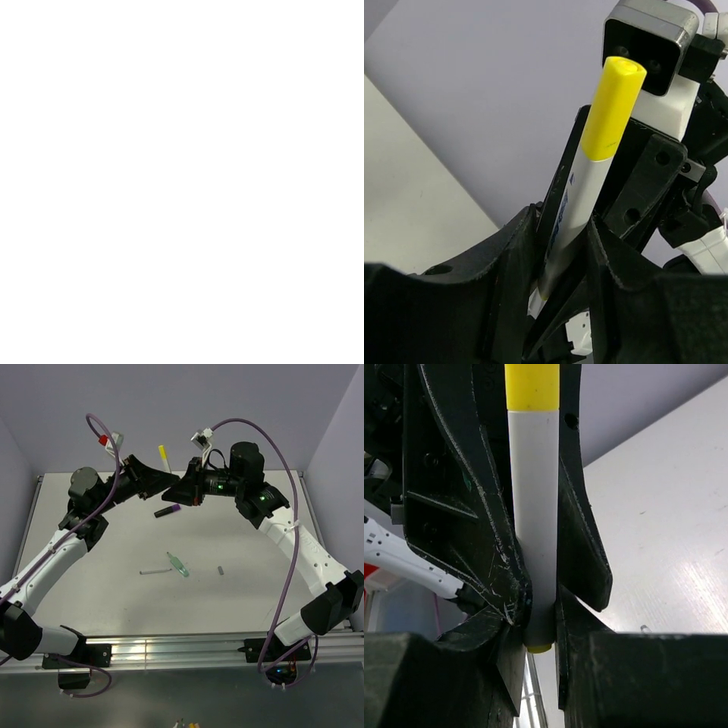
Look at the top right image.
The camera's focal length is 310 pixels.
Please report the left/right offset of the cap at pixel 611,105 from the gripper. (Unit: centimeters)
1.8 centimeters to the right.

